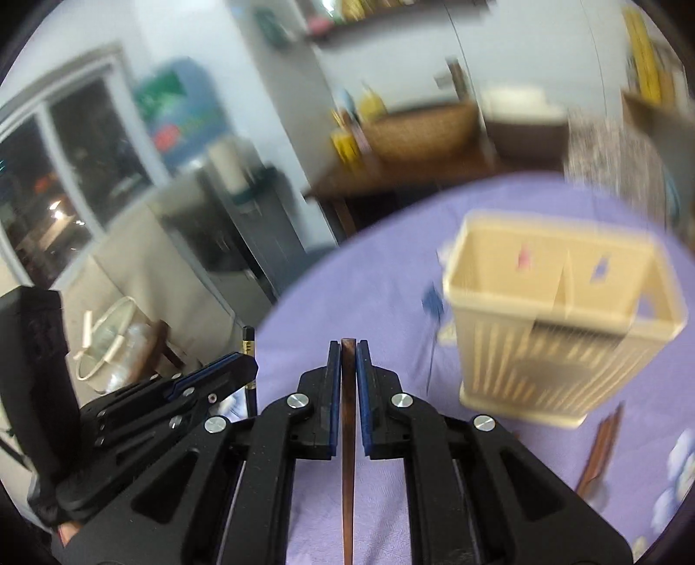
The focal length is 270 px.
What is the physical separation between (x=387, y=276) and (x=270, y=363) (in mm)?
197

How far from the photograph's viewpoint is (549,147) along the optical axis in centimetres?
44.0

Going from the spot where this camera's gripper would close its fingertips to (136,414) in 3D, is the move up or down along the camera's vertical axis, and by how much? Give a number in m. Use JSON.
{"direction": "down", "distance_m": 0.039}

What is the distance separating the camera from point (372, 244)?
1.413 ft

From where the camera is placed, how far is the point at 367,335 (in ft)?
1.006

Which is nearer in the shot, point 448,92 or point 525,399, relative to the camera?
point 525,399

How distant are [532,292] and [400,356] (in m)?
0.152

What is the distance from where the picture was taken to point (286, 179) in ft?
2.843

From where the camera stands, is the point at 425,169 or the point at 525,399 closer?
the point at 525,399

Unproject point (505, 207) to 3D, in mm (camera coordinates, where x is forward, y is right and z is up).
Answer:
(368, 257, 121)

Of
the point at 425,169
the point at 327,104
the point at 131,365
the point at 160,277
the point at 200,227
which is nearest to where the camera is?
the point at 131,365

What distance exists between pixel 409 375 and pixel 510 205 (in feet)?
1.049

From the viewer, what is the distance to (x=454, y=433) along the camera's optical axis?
6.4 cm

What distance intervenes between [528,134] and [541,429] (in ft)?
1.926

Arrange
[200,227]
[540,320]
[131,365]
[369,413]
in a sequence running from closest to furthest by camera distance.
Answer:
[369,413] < [540,320] < [131,365] < [200,227]

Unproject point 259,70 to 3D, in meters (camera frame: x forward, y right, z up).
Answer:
(0.625, -0.285, 0.680)

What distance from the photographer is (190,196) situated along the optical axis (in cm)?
66.3

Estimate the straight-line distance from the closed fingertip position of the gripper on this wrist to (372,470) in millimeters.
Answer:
148

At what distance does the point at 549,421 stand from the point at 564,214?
1.029ft

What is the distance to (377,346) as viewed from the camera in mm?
291

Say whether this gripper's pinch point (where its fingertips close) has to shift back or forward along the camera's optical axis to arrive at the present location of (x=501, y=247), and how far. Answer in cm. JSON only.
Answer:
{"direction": "forward", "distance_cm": 2.7}

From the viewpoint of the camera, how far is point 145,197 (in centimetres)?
77.8

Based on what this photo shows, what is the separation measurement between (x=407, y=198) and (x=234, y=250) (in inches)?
27.30

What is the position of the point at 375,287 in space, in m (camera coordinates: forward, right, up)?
(0.358, 0.038, -0.008)

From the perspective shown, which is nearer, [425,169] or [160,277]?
[425,169]

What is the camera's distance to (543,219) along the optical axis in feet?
1.047

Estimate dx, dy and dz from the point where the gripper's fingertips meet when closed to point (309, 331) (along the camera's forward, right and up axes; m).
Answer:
(0.215, -0.050, -0.030)
